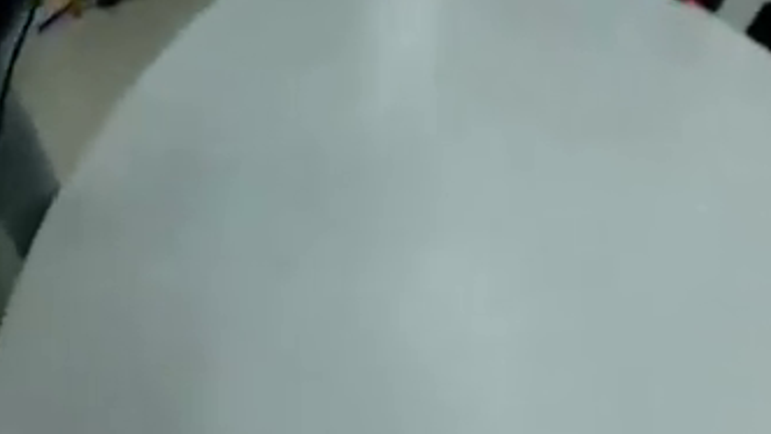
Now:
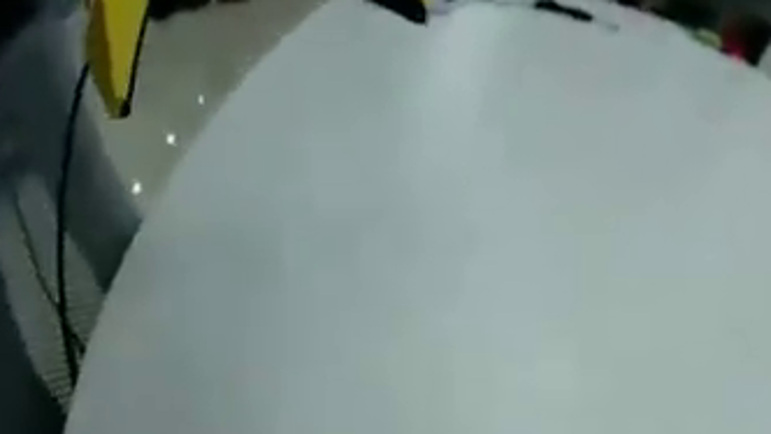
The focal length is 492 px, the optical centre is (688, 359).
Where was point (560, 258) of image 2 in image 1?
[487, 187]
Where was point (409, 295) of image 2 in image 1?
[313, 235]
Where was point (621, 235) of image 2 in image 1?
[558, 163]
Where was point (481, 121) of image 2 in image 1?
[412, 58]
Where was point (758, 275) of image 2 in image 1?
[712, 205]
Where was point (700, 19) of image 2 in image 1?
out of view
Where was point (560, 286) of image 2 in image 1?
[484, 216]
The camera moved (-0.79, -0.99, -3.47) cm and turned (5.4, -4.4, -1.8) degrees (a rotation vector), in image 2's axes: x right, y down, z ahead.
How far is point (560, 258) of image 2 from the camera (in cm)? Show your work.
In image 1: (487, 187)
Lens distortion: too large to triangulate
Depth: about 26.7 cm
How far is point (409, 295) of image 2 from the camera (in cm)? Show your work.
In image 1: (313, 235)
Lens distortion: too large to triangulate
Depth: about 19.9 cm
